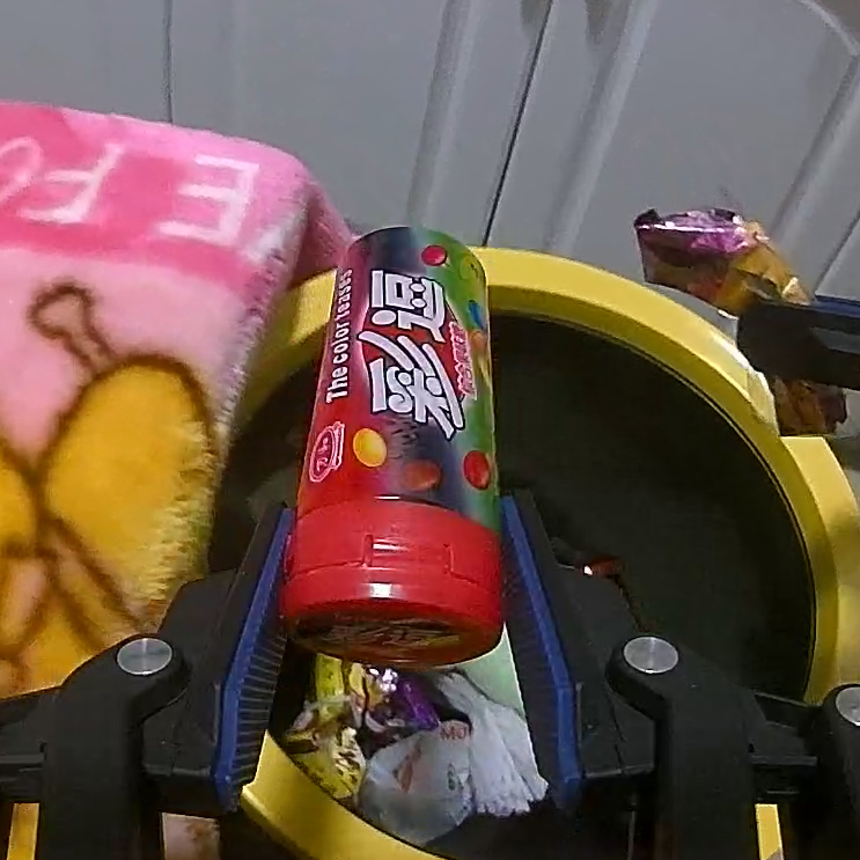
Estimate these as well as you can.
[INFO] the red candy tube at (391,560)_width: 0.031 metres.
